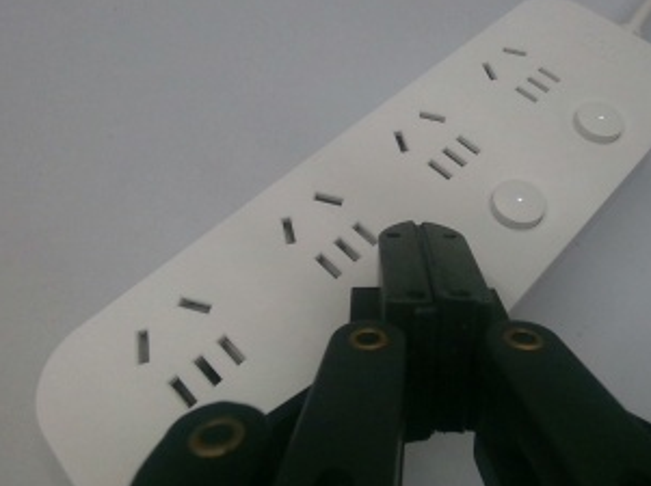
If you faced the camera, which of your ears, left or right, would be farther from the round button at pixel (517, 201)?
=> Right.
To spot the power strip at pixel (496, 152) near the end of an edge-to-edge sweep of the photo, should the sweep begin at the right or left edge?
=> Left.
